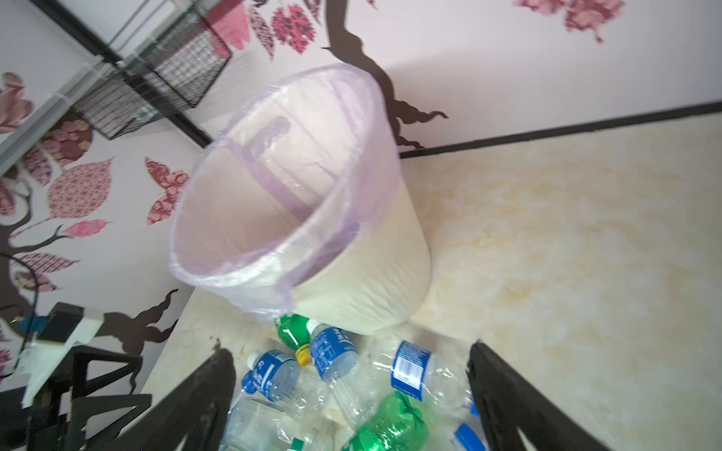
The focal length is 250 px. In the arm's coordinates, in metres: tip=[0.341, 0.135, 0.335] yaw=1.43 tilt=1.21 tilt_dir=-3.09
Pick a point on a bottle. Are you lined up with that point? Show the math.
Bottle: at (347, 376)
Spot straight below the gripper: (466, 413)
Gap right in the image ≈ -0.143 m
Gap up in the image ≈ 0.043 m
Image right, in the arm's axes = (cos(yaw), sin(yaw)) = (cos(1.43), sin(1.43)) = (0.140, 0.990)
Image up, in the arm's axes = (-sin(yaw), cos(yaw)) = (-0.990, 0.140)
Move = gap right · image right + gap up · image up = -0.143 · (0.140, 0.990) + 0.043 · (-0.990, 0.140) = (-0.063, -0.136) m
Target = tip + move = (0.341, 0.135) + (-0.063, -0.136) = (0.278, -0.001) m
Distance to move = √((-0.063)² + (-0.136)²) = 0.150 m
Lined up (within 0.02 m)? 0.150 ≥ 0.02, so no
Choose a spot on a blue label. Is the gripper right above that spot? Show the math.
Blue label: at (412, 356)
Spot straight below the gripper: (466, 413)
Gap right in the image ≈ -0.043 m
Gap up in the image ≈ 0.056 m
Image right, in the arm's axes = (cos(yaw), sin(yaw)) = (cos(1.43), sin(1.43)) = (0.140, 0.990)
Image up, in the arm's axes = (-sin(yaw), cos(yaw)) = (-0.990, 0.140)
Move = gap right · image right + gap up · image up = -0.043 · (0.140, 0.990) + 0.056 · (-0.990, 0.140) = (-0.061, -0.035) m
Target = tip + move = (0.341, 0.135) + (-0.061, -0.035) = (0.280, 0.100) m
Distance to move = √((-0.061)² + (-0.035)²) = 0.070 m
Lined up (within 0.02 m)? 0.070 ≥ 0.02, so no
